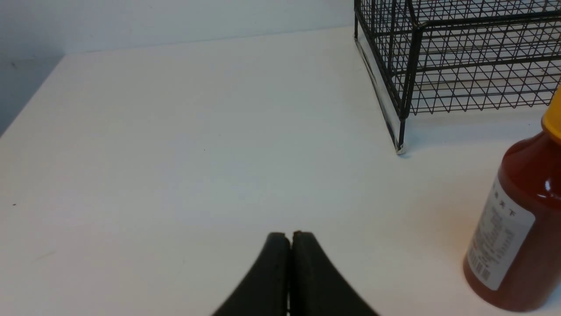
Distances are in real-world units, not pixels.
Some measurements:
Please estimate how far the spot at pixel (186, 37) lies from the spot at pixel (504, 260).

around 50.8 centimetres

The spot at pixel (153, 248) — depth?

around 31.1 centimetres

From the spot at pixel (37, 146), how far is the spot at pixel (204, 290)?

around 27.3 centimetres

